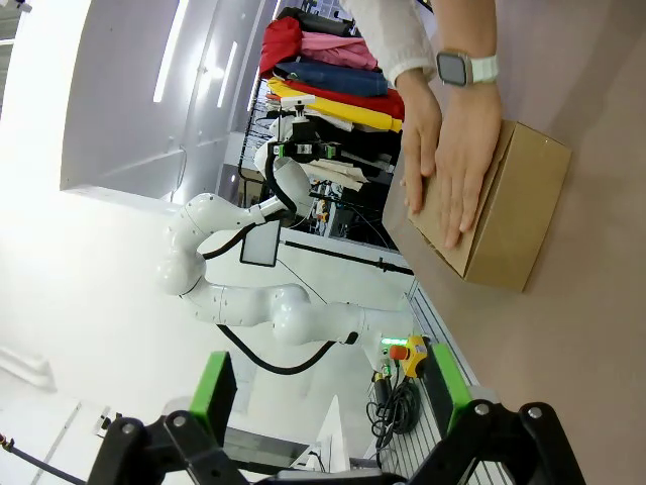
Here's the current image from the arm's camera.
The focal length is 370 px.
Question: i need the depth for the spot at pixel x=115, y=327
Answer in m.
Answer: Roughly 2.140m.

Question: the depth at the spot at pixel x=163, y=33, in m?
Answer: Roughly 2.581m.

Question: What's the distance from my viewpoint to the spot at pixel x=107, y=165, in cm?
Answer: 243.4cm.

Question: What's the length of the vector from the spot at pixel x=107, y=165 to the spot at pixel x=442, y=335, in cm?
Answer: Around 266.7cm.

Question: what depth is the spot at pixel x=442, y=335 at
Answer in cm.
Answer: Maybe 83.4cm.

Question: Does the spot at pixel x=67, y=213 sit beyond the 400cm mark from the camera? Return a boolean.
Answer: false

